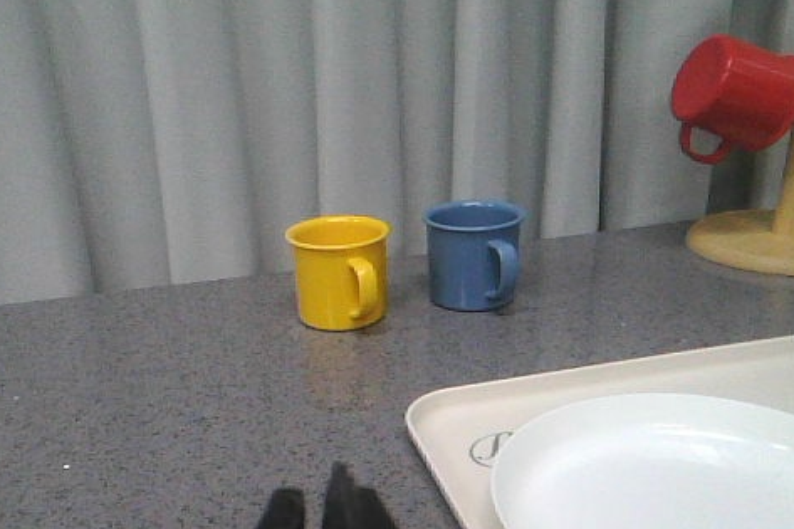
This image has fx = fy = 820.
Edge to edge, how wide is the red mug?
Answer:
9.4 centimetres
